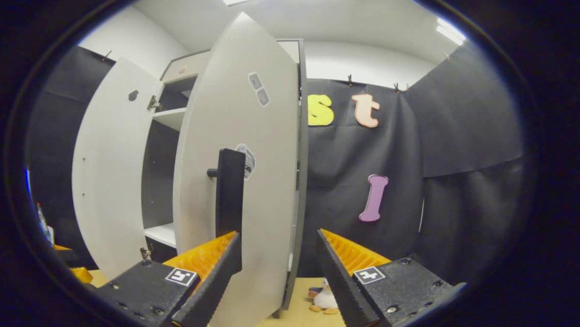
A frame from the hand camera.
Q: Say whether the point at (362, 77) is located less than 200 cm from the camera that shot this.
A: yes
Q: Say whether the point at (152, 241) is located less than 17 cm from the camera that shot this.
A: no
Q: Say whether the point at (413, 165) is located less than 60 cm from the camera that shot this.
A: no
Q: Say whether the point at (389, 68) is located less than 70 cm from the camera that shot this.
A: no
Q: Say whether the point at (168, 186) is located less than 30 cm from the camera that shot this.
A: no
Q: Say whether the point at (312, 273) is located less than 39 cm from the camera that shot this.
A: no
